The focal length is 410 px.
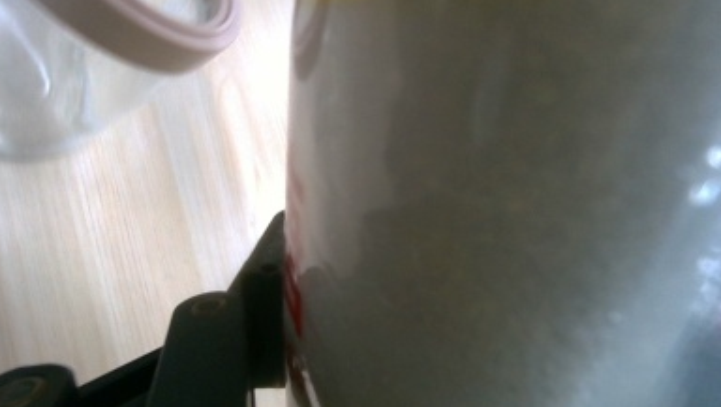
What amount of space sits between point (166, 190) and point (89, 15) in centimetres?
11.7

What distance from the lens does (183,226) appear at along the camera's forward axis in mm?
207

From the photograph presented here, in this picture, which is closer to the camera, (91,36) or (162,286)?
(91,36)

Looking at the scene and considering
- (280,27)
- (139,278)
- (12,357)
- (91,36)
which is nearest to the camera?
(91,36)

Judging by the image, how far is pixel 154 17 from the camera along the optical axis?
10.5cm

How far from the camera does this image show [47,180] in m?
0.158

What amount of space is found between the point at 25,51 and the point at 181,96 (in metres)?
0.075

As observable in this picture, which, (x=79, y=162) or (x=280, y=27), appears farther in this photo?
(x=280, y=27)

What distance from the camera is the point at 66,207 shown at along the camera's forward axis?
162mm

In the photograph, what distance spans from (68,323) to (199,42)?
0.114m

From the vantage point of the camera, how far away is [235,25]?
0.445 feet

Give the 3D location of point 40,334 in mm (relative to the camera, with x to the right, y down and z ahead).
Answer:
(-111, 46, 141)

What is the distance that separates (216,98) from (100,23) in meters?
0.164

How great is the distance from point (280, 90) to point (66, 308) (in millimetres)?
227

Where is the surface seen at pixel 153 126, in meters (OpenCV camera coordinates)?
(-0.106, -0.040, 0.210)

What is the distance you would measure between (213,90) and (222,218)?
0.086 m

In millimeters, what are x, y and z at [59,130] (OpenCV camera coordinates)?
(-124, -30, 168)

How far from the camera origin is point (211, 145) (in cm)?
24.2

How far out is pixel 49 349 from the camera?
14.2 cm

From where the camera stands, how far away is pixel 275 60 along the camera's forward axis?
34.0cm

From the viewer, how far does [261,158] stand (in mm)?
281

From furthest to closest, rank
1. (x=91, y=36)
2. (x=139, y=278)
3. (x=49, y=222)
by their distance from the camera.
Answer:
(x=139, y=278), (x=49, y=222), (x=91, y=36)

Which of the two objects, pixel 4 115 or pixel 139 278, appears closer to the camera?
pixel 4 115
